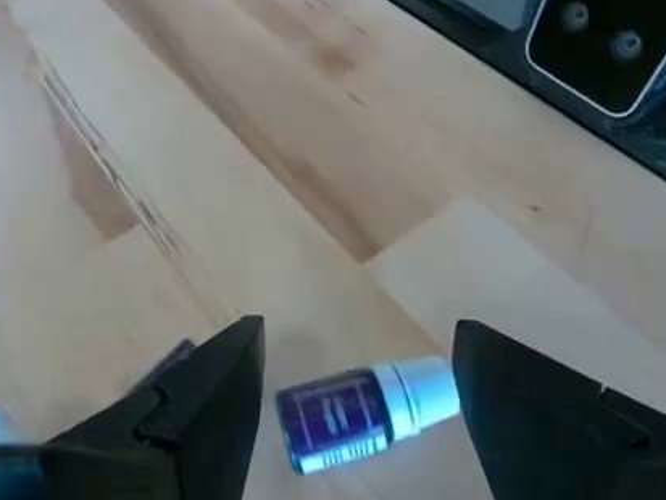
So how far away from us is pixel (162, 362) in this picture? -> around 5.9 inches
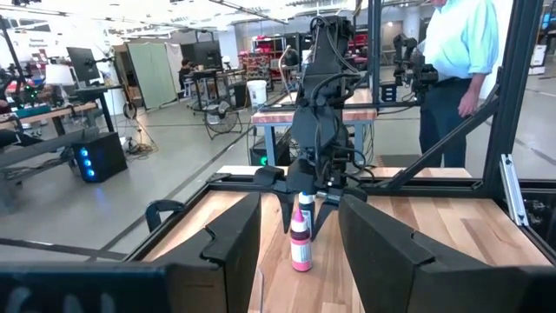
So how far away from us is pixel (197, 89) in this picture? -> around 202.3 inches
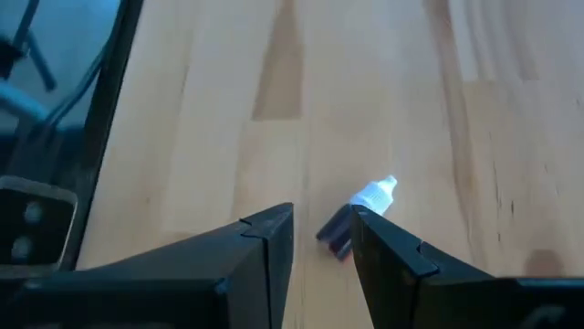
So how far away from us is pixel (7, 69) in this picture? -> around 9.1 inches
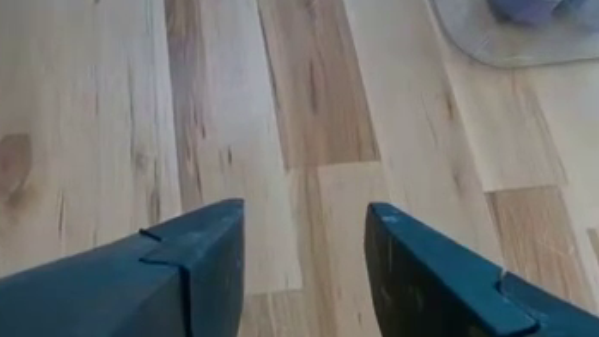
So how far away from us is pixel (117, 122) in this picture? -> around 9.1 inches
